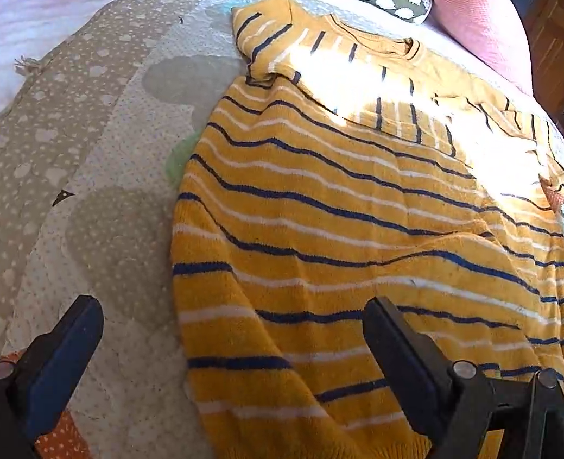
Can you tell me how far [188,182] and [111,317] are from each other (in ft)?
0.269

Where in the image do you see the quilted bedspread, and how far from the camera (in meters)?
(29, 175), 0.157 meters

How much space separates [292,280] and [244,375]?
0.062m

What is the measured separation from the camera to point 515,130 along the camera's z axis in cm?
35.7

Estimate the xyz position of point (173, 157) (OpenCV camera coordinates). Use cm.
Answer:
(-7.1, -4.8, 21.0)

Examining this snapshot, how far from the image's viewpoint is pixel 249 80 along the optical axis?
26.8 cm

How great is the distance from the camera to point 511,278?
8.11 inches

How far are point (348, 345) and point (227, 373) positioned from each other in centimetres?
6.3

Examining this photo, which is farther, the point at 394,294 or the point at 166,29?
the point at 166,29

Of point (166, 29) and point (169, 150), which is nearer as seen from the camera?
point (169, 150)

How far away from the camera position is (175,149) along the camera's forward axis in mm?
215

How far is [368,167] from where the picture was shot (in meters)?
0.249

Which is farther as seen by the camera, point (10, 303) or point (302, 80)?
point (302, 80)

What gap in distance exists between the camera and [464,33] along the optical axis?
0.552 meters

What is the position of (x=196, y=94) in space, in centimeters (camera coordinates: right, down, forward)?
(-6.9, -11.2, 25.4)

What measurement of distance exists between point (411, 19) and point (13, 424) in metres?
0.804

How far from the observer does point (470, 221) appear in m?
0.250

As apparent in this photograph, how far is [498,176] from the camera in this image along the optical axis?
311 millimetres

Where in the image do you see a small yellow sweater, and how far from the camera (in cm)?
(371, 230), 21.4 cm
